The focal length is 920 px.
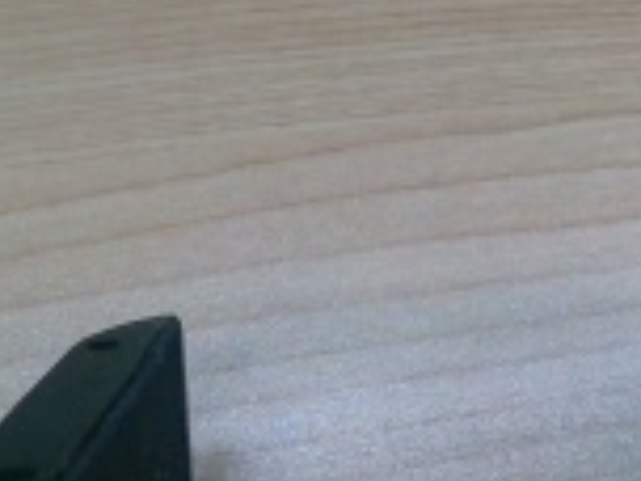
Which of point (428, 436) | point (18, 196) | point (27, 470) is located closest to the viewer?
point (27, 470)

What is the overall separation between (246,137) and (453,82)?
33 mm

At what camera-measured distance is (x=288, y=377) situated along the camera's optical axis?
116 millimetres

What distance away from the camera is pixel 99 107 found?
0.469 feet

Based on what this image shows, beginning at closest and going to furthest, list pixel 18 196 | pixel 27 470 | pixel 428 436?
pixel 27 470, pixel 428 436, pixel 18 196

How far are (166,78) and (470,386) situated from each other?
0.068m

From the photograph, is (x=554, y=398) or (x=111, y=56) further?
(x=111, y=56)

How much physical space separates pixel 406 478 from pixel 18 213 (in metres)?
0.066

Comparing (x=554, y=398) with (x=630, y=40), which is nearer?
(x=554, y=398)

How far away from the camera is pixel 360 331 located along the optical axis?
119mm

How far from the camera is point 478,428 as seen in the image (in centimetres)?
11.0

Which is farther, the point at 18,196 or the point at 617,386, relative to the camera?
the point at 18,196

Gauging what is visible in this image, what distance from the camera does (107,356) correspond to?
0.085m

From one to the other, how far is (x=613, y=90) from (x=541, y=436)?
0.059 metres

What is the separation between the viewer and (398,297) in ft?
0.399

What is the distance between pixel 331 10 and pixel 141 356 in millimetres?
86

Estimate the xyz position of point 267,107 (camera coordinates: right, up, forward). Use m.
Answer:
(-0.008, 0.020, 0.142)

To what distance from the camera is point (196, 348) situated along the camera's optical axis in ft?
0.390

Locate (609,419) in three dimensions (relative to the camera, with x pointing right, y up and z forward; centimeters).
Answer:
(3.6, -2.2, 11.0)

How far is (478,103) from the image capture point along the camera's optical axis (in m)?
0.140

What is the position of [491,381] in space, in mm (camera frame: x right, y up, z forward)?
(22, -18, 114)

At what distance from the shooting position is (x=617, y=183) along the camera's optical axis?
0.130 metres

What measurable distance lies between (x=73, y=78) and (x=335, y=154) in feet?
0.141
